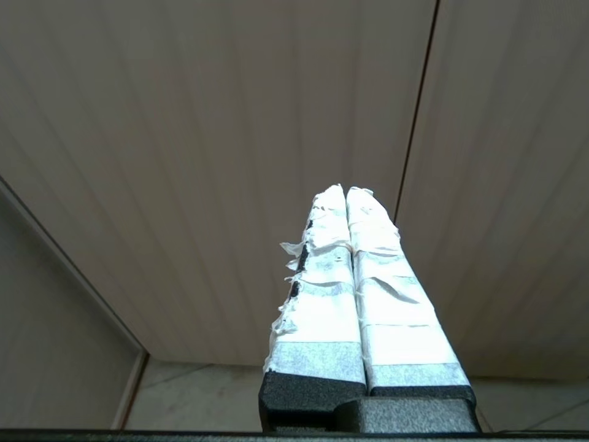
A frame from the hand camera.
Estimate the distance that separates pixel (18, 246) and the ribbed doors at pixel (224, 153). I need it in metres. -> My estimate is 0.380 metres.
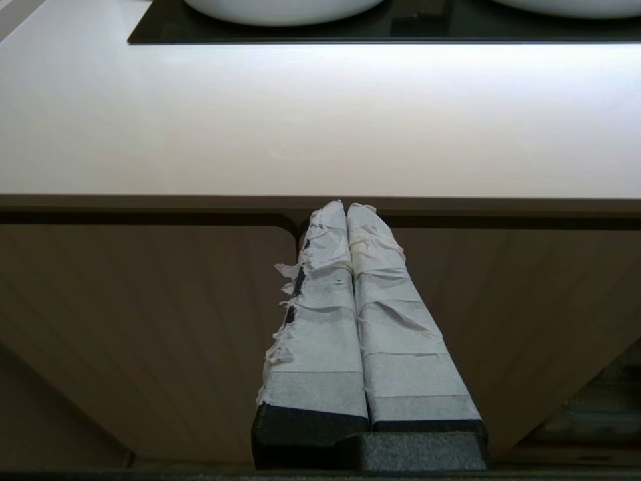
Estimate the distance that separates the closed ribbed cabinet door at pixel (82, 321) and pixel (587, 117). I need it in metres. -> My estimate is 0.622 metres.
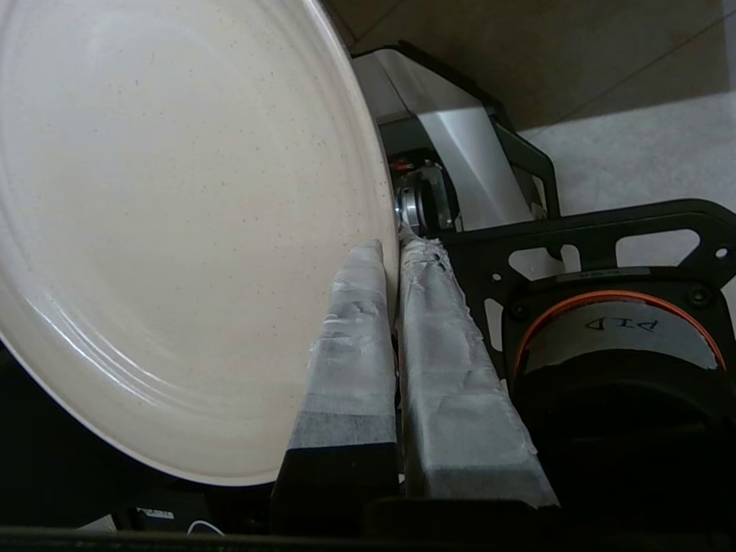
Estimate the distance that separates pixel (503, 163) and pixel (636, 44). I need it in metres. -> My estimate is 0.300 metres.
